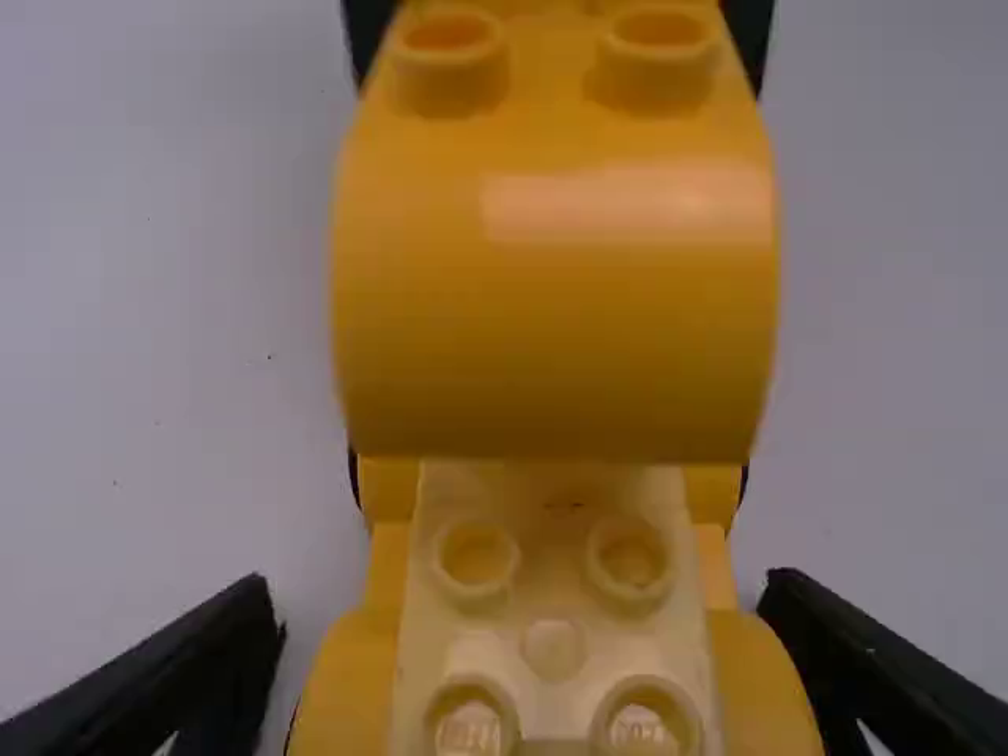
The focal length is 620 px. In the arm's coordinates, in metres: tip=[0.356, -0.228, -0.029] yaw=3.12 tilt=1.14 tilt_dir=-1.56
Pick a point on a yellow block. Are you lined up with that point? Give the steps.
Yellow block: at (553, 329)
Where the gripper would land if it went straight down: (520, 607)
Offset right in the image ≈ 0.007 m
Offset up in the image ≈ -0.001 m
Image right, in the arm's axes = (cos(yaw), sin(yaw)) = (cos(3.12), sin(3.12)) = (-1.000, 0.022)
Image up, in the arm's axes = (-sin(yaw), cos(yaw)) = (-0.022, -1.000)
Move = offset right × image right + offset up × image up = 0.007 × (-1.000, 0.022) + (-0.001) × (-0.022, -1.000) = (-0.007, 0.001) m
New position = tip + move = (0.356, -0.228) + (-0.007, 0.001) = (0.349, -0.227) m
Distance to move = √((-0.007)² + 0.001²) = 0.007 m
Lined up (within 0.02 m)? 0.007 < 0.02, so yes
